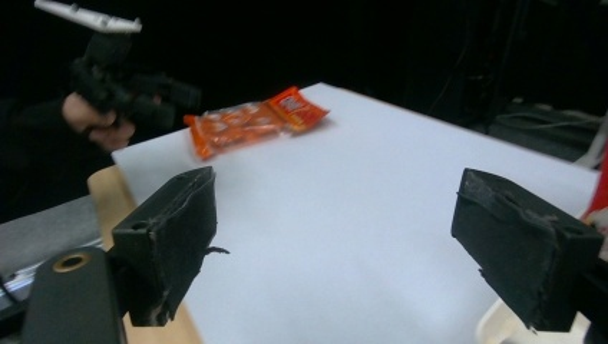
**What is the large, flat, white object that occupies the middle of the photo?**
It is a white tabletop.

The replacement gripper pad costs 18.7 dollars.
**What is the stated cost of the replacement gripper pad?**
The replacement gripper pad costs 18.7 dollars.

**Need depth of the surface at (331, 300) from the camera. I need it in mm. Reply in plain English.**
Estimated at 288 millimetres.

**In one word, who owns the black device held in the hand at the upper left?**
Unknown

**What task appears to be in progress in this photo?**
Possibly handling items with grippers

